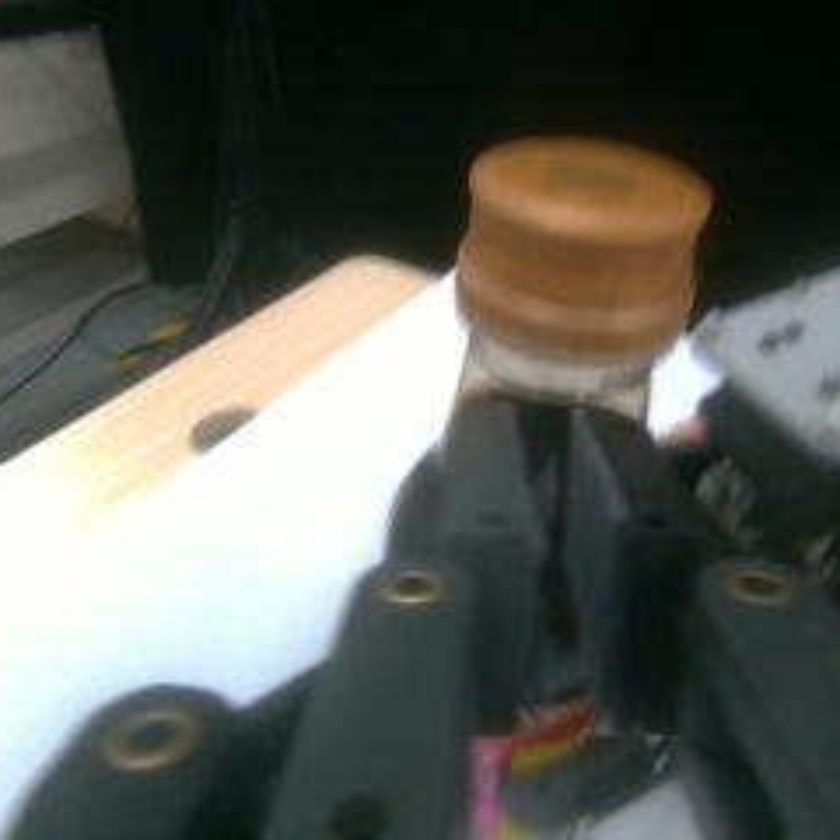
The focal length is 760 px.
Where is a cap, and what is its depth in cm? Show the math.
Location: (582, 246)
Edge pixels: (470, 227), (693, 272)
Span in pixels = sqrt((693 - 470)**2 + (272 - 227)**2) = 227 px
Real span ~ 3.6 cm
Depth = focal length * real span / span in pixels = 760 * 3.6 / 227 = 12.1 cm
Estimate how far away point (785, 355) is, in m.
0.183
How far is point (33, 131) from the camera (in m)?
1.433
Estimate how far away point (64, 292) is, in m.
1.778
